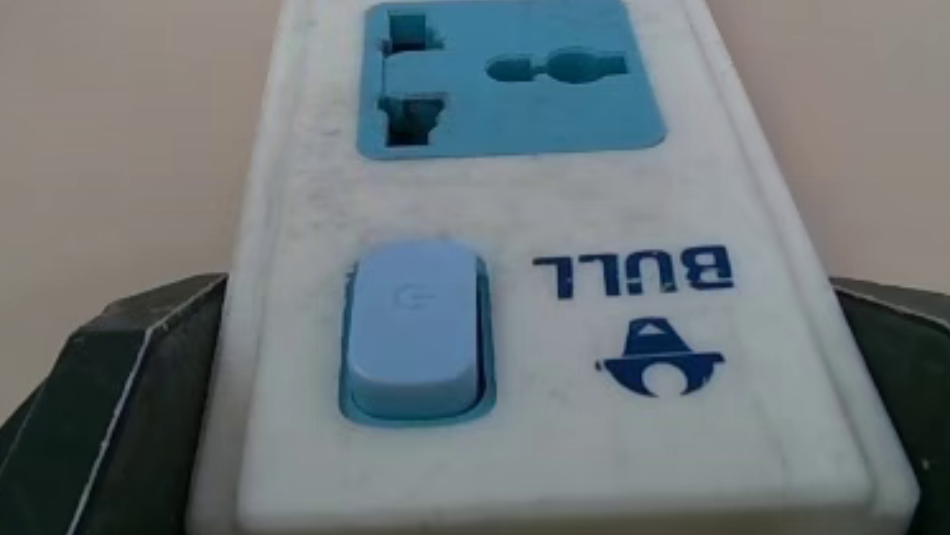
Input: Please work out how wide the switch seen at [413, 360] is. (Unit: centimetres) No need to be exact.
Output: It measures about 1 centimetre.
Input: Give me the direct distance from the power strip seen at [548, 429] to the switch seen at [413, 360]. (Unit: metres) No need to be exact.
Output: It comes to 0.01 metres.
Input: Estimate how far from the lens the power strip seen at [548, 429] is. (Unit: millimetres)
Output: Its depth is about 76 millimetres.
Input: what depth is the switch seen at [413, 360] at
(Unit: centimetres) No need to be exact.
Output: It's roughly 8 centimetres from the lens.
